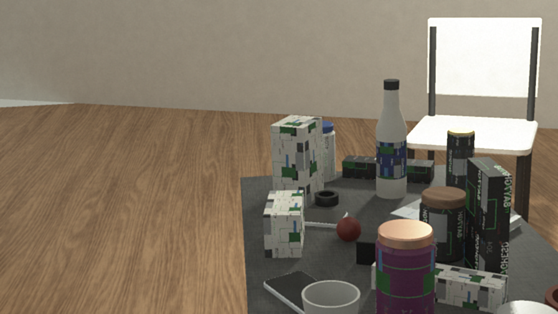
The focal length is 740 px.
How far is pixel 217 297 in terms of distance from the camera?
2.553 m

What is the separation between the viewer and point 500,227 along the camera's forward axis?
1046 millimetres

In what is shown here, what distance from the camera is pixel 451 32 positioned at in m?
2.882

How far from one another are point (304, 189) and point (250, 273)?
0.303m

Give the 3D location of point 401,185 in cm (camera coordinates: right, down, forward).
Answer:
(24.0, 5.7, 145.5)

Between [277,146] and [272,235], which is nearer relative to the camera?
[272,235]

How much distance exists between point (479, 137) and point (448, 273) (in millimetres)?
1705

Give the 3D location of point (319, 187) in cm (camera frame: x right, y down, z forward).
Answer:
(8.2, 6.1, 149.0)

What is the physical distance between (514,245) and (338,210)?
12.81 inches

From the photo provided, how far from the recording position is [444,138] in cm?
266.8

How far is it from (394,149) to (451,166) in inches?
4.46

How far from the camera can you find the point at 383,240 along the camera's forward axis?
35.76 inches

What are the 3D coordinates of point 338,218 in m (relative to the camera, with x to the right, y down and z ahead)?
(0.108, 0.113, 1.345)

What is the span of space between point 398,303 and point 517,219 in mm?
469

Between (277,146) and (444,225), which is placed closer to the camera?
(444,225)

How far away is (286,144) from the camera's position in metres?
1.415

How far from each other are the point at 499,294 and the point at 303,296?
11.26 inches

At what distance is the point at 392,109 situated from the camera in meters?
1.420

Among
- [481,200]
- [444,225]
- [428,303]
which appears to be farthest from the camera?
[444,225]

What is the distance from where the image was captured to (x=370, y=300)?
1059 mm

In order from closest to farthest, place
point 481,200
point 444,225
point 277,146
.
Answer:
point 481,200, point 444,225, point 277,146

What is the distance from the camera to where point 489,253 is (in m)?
1.056

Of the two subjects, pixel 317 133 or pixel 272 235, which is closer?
pixel 272 235
